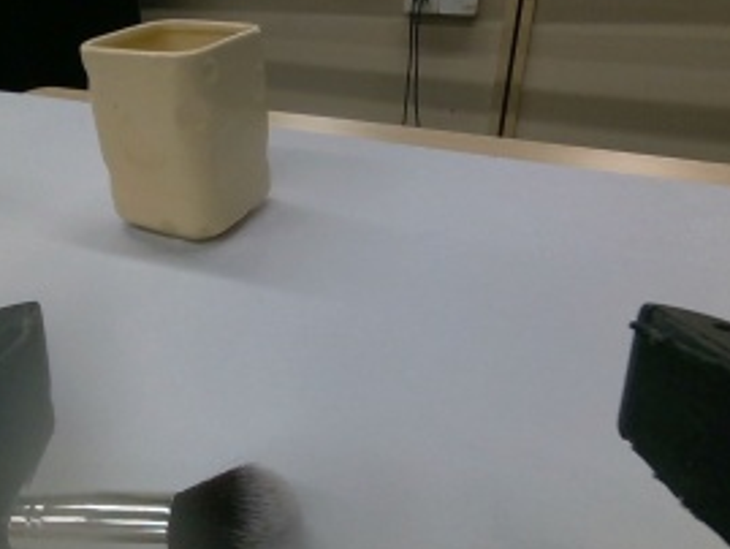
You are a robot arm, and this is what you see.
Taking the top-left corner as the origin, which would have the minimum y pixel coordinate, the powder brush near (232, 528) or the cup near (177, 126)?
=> The cup.
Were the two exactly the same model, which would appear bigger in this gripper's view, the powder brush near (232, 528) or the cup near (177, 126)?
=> The powder brush.
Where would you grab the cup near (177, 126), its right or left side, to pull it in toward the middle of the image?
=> Right.
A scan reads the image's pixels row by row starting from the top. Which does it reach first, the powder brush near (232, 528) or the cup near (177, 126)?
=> The cup.
